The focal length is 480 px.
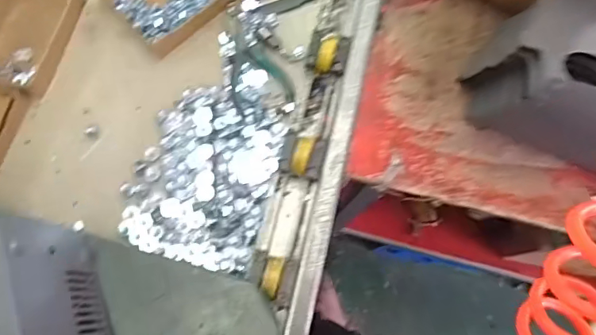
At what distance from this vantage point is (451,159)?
58.2 cm

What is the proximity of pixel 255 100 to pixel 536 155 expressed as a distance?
0.34 metres

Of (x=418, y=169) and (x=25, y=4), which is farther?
(x=25, y=4)

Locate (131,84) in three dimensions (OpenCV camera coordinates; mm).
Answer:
(-232, -115, 645)

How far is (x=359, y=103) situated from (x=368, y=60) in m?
0.06

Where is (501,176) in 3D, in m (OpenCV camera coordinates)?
(0.229, 0.009, 0.580)

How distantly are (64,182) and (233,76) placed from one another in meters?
0.27

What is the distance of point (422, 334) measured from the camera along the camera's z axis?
4.137ft

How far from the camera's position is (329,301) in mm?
1203

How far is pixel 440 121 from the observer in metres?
0.59

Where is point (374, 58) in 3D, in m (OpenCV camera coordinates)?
(0.094, -0.136, 0.605)

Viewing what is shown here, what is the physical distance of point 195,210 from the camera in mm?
605

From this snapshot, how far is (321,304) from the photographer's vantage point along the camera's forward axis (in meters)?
1.20

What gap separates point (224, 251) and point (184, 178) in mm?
106

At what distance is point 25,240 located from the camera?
1.271ft

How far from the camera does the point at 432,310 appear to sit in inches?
49.91

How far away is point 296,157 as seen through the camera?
57.5cm

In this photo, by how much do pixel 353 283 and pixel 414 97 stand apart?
0.80 meters

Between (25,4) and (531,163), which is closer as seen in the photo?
(531,163)

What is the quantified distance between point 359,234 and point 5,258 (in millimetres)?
805
